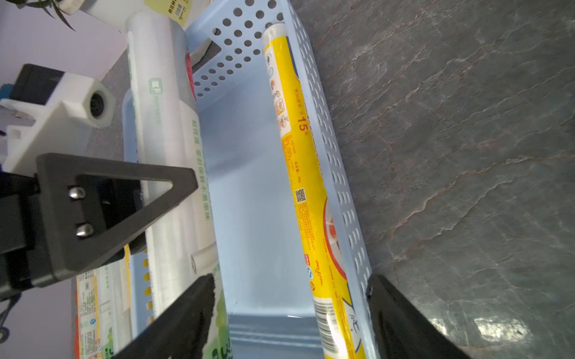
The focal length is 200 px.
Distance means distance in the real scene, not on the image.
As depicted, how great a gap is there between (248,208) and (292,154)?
0.350 feet

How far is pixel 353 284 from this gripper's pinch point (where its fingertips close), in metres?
0.047

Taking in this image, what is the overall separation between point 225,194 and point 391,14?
258 millimetres

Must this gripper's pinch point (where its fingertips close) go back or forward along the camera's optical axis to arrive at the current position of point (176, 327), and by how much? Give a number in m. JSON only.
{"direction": "back", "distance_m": 0.029}

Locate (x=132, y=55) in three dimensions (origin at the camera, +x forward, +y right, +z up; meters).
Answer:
(0.163, -0.126, 0.091)

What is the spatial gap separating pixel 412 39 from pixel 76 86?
257mm

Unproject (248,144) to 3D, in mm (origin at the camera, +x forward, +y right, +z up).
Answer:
(259, -51, 37)

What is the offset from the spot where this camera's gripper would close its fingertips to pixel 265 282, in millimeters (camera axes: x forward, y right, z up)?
(137, -26, -64)

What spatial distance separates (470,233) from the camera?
149mm

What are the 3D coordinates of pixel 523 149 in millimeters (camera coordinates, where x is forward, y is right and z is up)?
(138, 162, 17)

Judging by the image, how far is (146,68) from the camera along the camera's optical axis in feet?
0.517

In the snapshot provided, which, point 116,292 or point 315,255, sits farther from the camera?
point 116,292

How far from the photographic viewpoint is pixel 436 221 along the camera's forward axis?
15.9 centimetres

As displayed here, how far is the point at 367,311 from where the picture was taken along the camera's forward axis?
0.120m

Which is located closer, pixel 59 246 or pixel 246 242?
pixel 59 246

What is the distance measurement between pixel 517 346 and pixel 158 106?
295mm

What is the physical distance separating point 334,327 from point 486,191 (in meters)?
0.144

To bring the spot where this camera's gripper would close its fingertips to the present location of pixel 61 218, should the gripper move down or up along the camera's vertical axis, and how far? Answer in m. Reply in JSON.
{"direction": "up", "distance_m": 0.032}

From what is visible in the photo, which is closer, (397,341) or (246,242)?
(397,341)

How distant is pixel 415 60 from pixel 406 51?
1.2 cm

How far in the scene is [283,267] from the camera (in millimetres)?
222

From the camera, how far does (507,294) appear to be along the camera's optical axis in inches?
5.40

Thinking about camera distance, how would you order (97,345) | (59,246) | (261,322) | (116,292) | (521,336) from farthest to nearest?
(97,345)
(116,292)
(261,322)
(521,336)
(59,246)

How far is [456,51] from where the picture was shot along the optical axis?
16.0cm

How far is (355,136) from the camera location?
19.5cm

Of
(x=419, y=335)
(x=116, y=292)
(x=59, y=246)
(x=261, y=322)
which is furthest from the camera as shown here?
(x=116, y=292)

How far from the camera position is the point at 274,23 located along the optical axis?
206mm
